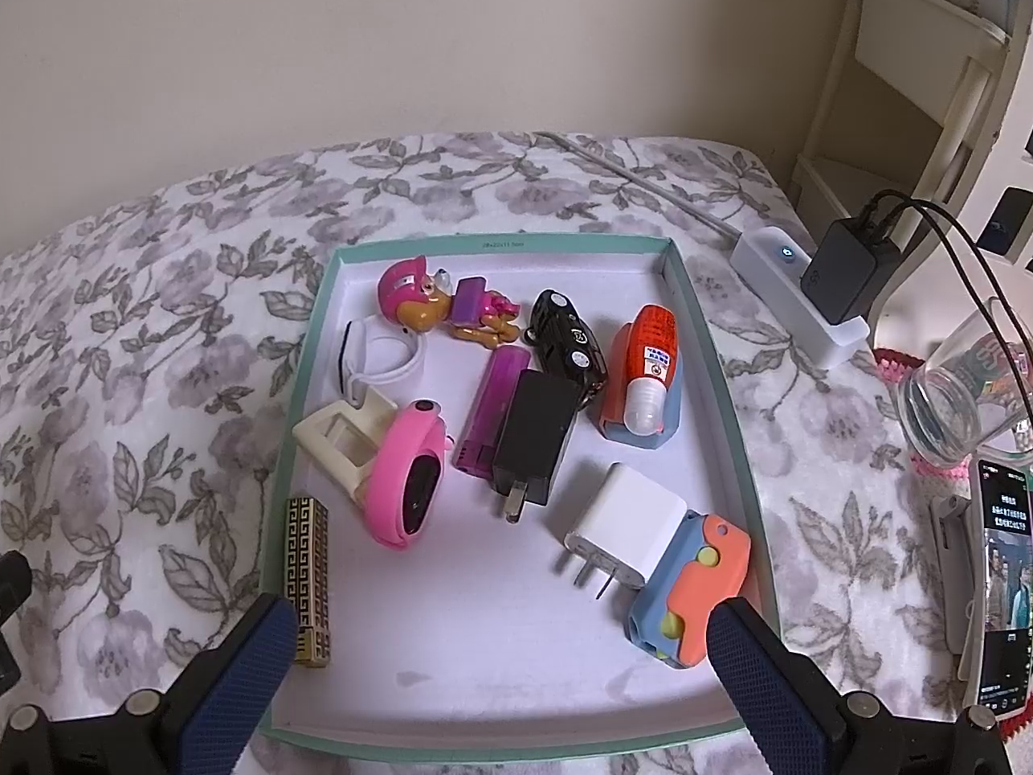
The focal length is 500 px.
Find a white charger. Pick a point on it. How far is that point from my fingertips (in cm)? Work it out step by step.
Where the fingertips would meet: pixel (502, 588), depth: about 12.9 cm
White charger: pixel (622, 522), depth: about 21.1 cm
Ahead = object depth - fingertip depth = 21.1 - 12.9 = 8.2 cm
Right of the fingertips: about 5.4 cm
Down from the fingertips: about -0.5 cm
Distance = sqrt(ahead^2 + right^2 + down^2) = sqrt(8.2^2 + 5.4^2 + (-0.5)^2) = 9.8 cm
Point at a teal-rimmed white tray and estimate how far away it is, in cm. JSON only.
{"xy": [723, 402], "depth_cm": 24.6}
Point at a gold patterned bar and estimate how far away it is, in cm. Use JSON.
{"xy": [311, 579], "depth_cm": 21.0}
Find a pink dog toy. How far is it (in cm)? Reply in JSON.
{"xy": [414, 297], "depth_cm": 25.0}
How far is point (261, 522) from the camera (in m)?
0.248
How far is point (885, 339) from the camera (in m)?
0.301
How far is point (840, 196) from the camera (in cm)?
39.2
